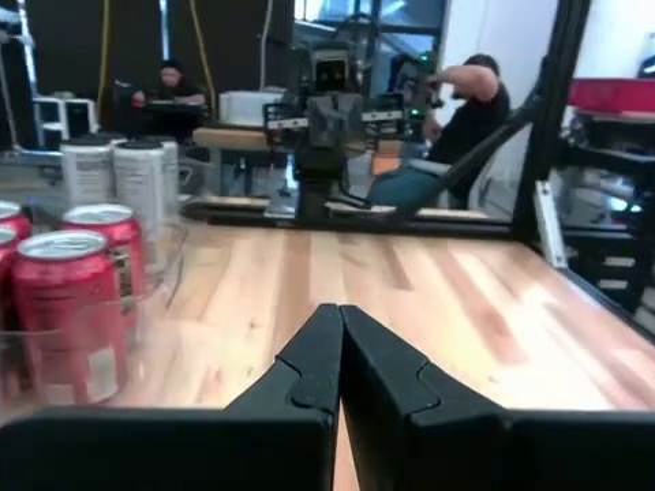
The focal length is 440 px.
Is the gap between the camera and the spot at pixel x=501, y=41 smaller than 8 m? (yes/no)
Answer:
yes
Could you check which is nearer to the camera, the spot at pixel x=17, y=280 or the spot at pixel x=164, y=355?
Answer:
spot at pixel x=17, y=280
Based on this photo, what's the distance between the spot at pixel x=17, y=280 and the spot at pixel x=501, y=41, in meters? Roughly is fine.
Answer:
3.67
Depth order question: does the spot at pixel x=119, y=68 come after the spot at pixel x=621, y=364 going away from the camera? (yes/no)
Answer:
yes
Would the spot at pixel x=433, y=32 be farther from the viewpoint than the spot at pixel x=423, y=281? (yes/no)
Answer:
yes
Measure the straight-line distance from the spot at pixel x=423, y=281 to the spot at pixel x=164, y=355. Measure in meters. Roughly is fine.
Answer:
0.29
